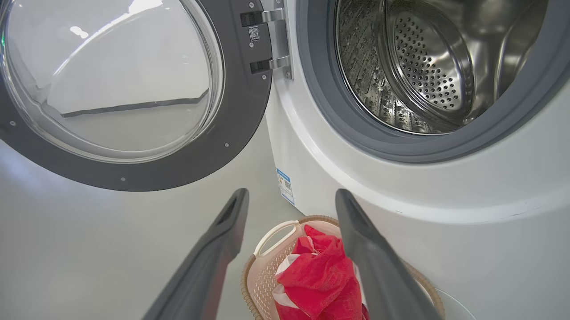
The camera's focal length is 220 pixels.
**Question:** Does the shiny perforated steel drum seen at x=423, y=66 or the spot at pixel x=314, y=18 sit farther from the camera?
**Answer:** the shiny perforated steel drum seen at x=423, y=66

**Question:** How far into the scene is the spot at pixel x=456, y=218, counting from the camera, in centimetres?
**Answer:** 25.4 centimetres

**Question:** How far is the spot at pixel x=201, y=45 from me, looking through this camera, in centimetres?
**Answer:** 33.5 centimetres

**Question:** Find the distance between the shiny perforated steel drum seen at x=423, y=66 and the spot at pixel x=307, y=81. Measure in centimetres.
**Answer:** 32.2 centimetres

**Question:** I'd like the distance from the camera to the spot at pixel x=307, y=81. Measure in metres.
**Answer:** 0.379 metres

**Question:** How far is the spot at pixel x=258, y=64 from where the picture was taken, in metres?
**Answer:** 0.383 metres

